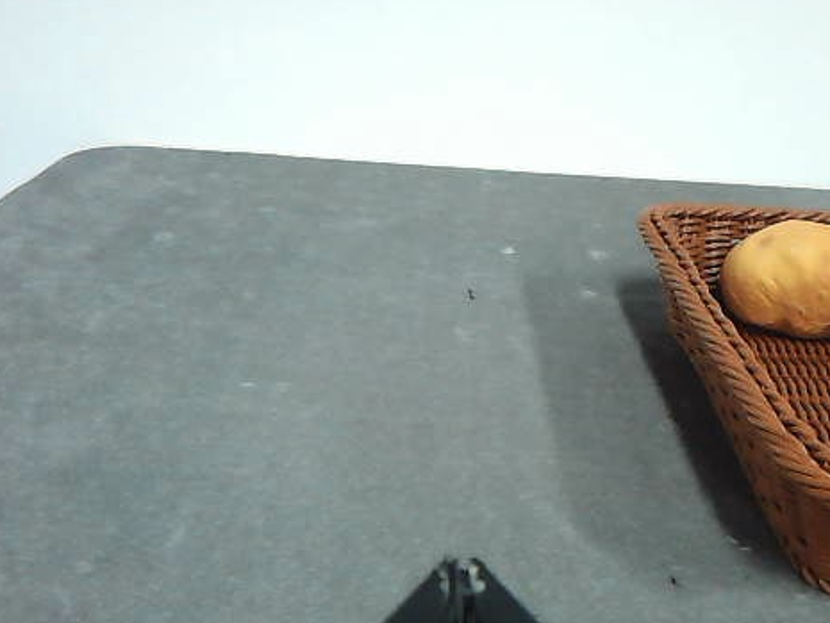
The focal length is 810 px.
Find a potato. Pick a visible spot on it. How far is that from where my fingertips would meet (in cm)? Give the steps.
Where the fingertips would meet: pixel (460, 586), depth ≈ 13.3 cm
Potato: pixel (802, 279), depth ≈ 43.1 cm
Ahead = object depth − fingertip depth = 43.1 − 13.3 = 29.8 cm
Right of the fingertips ≈ 18.1 cm
Down from the fingertips ≈ -10.3 cm
Straight-line distance = √(ahead² + right² + down²) = √(29.8² + 18.1² + (-10.3)²) = 36.4 cm
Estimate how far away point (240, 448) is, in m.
0.35
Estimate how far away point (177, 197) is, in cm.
62.5
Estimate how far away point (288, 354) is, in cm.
42.7
